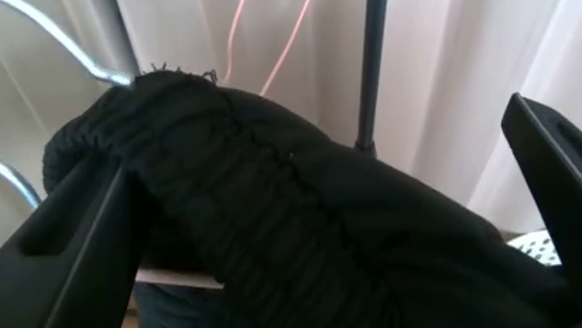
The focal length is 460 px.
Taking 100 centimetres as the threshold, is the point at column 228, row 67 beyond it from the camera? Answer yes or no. No
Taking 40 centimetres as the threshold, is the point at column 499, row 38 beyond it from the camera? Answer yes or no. Yes
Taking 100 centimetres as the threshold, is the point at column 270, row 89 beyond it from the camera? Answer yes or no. No
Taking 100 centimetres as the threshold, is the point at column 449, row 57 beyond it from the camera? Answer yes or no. No
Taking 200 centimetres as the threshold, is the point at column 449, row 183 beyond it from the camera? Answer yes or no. No
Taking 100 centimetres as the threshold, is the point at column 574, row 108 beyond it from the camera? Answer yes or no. No
